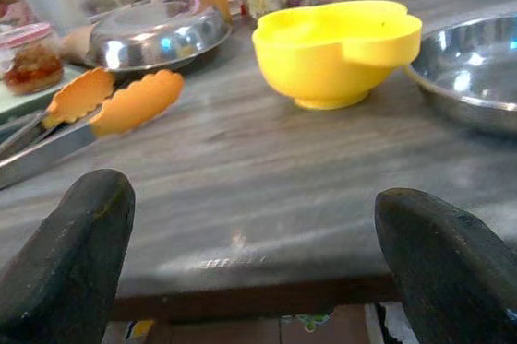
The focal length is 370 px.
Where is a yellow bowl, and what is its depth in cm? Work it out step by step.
Location: (337, 48)
Endpoints: (259, 65), (419, 45)
Span in pixels = sqrt((419 - 259)^2 + (65 - 45)^2) = 161 px
Real span: about 10.3 cm
Distance from the camera = focal length * real span / span in pixels = 370 * 10.3 / 161 = 23.7 cm
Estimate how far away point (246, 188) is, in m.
0.20
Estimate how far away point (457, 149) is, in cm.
19.2
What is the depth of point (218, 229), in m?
0.18
